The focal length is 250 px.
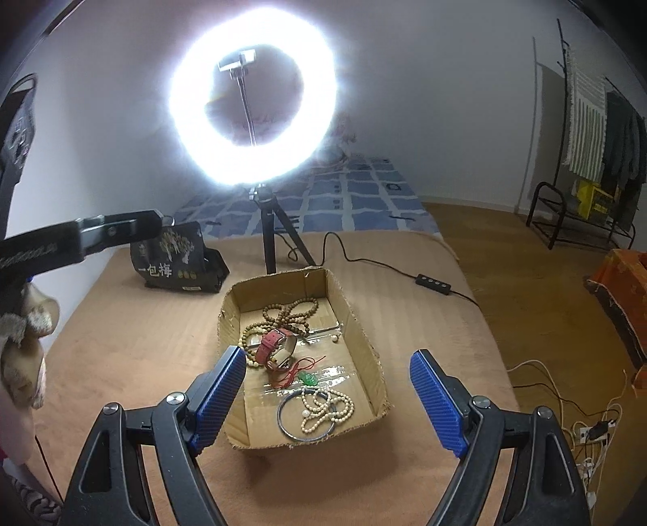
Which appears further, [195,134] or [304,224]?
[304,224]

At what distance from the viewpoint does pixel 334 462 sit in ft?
0.740

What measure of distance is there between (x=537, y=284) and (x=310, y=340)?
47.90 inches

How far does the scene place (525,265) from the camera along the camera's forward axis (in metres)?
1.033

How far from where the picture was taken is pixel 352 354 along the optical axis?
33.1 cm

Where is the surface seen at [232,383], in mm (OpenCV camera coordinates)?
(-42, 46, 99)

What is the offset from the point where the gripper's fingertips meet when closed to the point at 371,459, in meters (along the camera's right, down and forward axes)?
(0.050, 0.165, 0.097)

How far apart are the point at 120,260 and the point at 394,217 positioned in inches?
34.12

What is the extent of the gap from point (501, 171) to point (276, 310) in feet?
6.302

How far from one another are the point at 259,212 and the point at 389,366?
65.0 centimetres

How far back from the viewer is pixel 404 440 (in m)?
0.239

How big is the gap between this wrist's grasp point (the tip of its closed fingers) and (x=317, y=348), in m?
0.229

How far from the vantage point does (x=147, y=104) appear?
598 mm

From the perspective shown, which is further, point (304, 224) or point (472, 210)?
point (472, 210)

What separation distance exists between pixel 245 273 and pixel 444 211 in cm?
149.9

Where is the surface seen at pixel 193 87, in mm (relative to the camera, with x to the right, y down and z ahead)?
(-206, -301, 257)

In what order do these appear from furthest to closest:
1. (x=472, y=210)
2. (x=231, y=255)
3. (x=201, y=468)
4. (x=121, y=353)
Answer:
1. (x=472, y=210)
2. (x=231, y=255)
3. (x=121, y=353)
4. (x=201, y=468)

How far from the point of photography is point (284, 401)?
0.280m

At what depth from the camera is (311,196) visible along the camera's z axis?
0.880 metres

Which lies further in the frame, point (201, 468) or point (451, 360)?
point (451, 360)

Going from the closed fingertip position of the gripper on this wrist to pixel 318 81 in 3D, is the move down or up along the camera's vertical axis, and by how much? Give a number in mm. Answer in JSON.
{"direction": "up", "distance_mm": 288}

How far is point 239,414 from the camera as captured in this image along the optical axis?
0.252 metres

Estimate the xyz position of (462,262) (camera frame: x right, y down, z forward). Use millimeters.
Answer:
(670, -90, 1086)

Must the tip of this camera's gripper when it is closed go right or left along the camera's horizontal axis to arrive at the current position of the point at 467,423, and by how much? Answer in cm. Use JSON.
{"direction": "right", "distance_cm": 4.8}

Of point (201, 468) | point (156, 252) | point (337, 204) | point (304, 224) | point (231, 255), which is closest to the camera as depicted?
point (201, 468)

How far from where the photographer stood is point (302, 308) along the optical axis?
0.413 meters

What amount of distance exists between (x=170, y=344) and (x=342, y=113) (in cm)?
114.2
